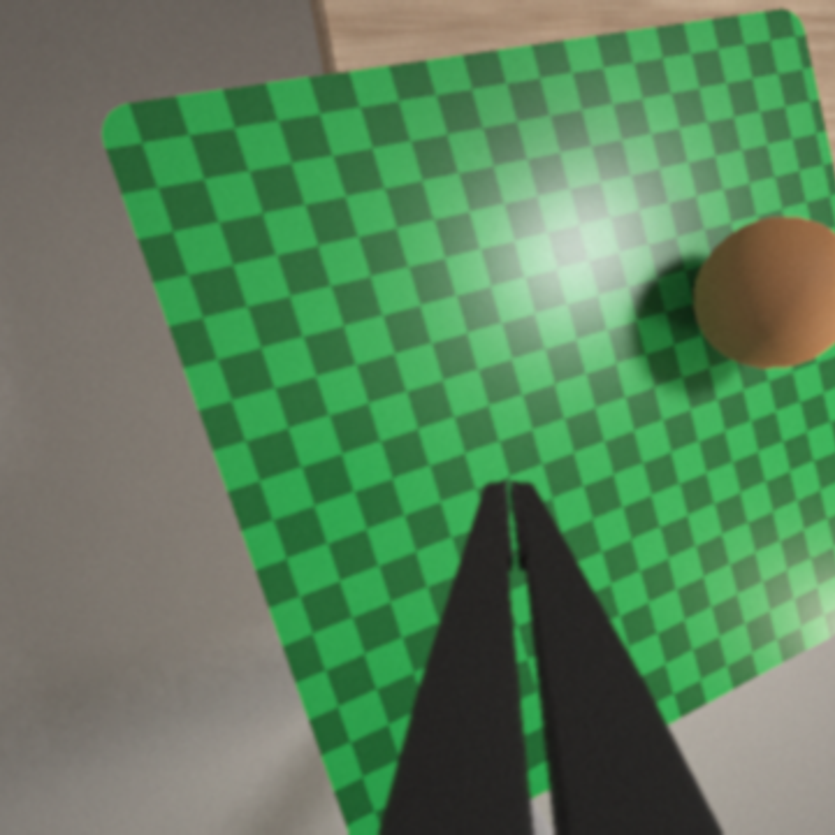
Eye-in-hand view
### Measure the sideways offset of the ball from the jaws. Measure in mm.
right: 117 millimetres

### how far till the fingertips are even with the ball
Measure in mm.
119 millimetres

### Is point (455, 221) left or right of the gripper, and by how much? Measure in mm.
left: 11 millimetres

### How far are the tips of the gripper jaws from point (622, 82)? Measure in mm.
235 millimetres

### Operator question: is point (349, 546) to the gripper's left in this view?
yes

### What advance is still needed to bring the fingertips level with point (455, 221)? Measure in mm.
161 millimetres

